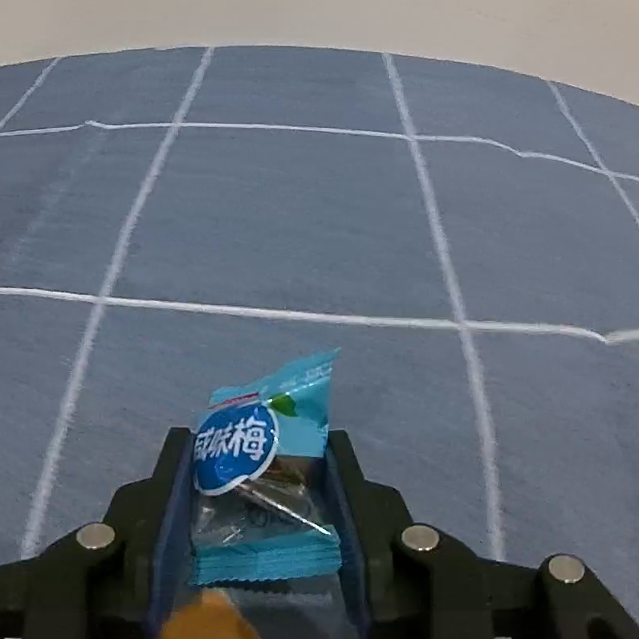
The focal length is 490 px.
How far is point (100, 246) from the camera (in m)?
0.187
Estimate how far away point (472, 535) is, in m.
0.111
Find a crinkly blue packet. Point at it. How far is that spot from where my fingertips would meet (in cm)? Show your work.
Where the fingertips would meet: at (258, 448), depth ≈ 12.9 cm
Crinkly blue packet: at (265, 463), depth ≈ 9.9 cm
Forward = object depth - fingertip depth = 9.9 - 12.9 = -3.0 cm
Right of the fingertips ≈ 0.1 cm
Down from the fingertips ≈ -0.5 cm
Distance = sqrt(forward^2 + right^2 + down^2) = sqrt((-3.0)^2 + 0.1^2 + (-0.5)^2) = 3.0 cm
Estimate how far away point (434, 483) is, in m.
0.122
